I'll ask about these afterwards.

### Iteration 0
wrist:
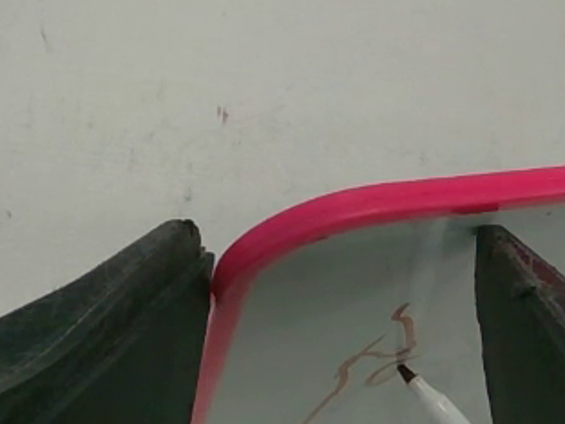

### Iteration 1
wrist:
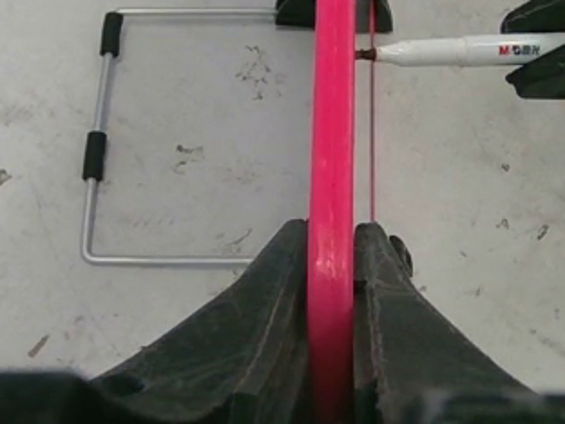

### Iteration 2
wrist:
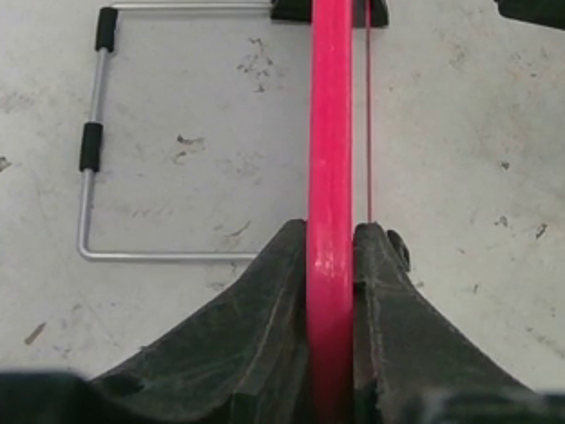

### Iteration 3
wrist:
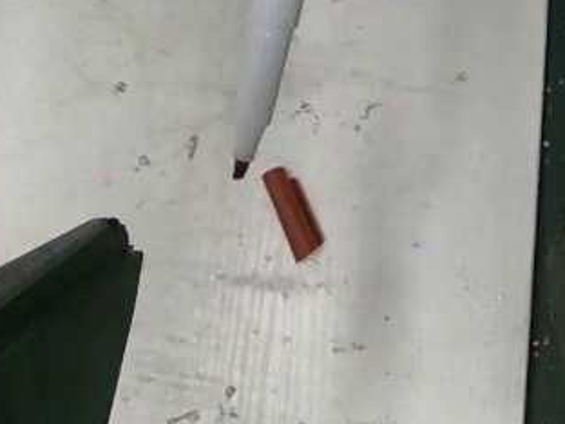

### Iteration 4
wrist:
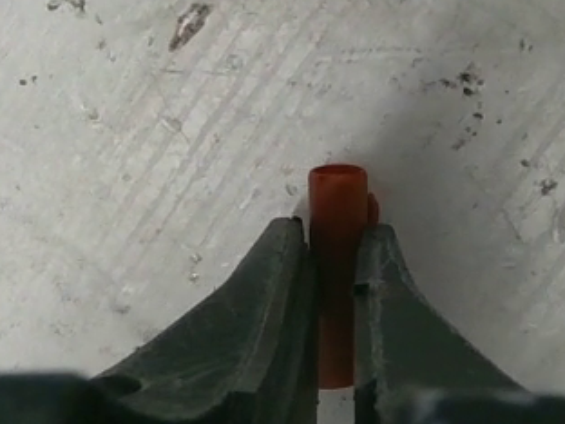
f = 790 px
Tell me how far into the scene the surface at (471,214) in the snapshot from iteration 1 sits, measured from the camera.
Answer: 443 millimetres
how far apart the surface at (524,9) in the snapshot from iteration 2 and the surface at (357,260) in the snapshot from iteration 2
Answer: 162 millimetres
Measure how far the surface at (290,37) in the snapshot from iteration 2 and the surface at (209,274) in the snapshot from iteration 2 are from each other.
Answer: 157 millimetres
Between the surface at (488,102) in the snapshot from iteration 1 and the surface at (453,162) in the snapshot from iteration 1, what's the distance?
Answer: 50 millimetres
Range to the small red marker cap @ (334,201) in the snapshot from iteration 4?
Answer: 141 millimetres
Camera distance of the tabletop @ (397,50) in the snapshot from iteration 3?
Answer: 349 millimetres
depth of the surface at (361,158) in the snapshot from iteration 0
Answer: 494 millimetres
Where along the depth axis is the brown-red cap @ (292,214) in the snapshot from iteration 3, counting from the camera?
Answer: 345 millimetres
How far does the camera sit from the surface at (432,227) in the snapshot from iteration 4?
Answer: 151 millimetres
